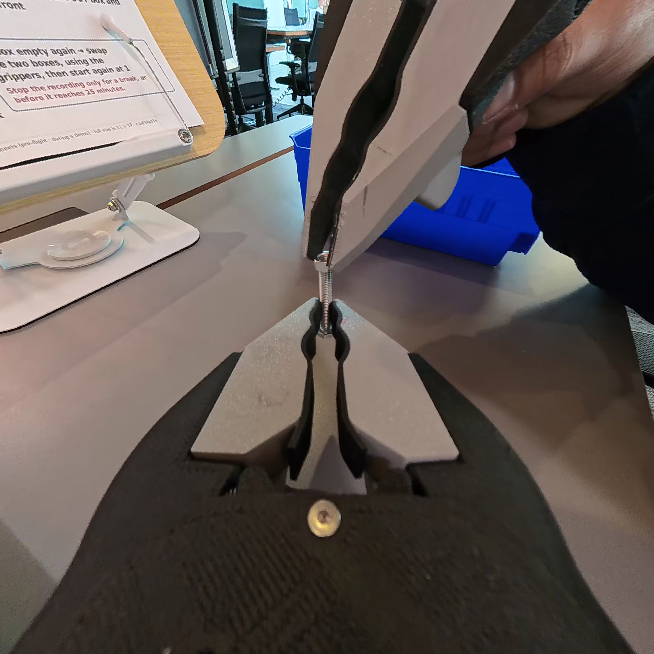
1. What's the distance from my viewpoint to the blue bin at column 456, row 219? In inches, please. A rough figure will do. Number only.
12
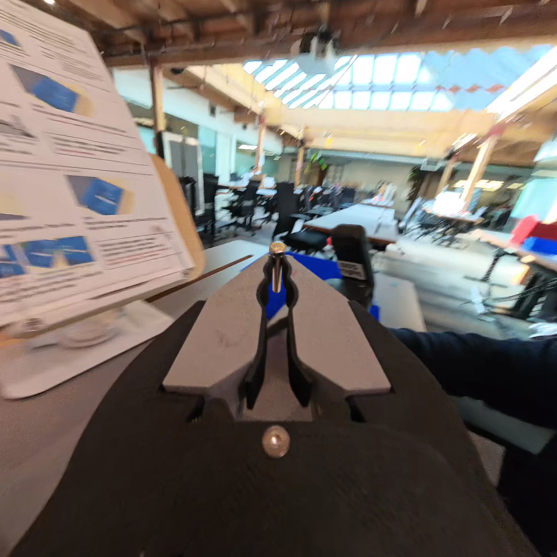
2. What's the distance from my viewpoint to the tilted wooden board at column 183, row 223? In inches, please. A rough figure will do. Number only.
17
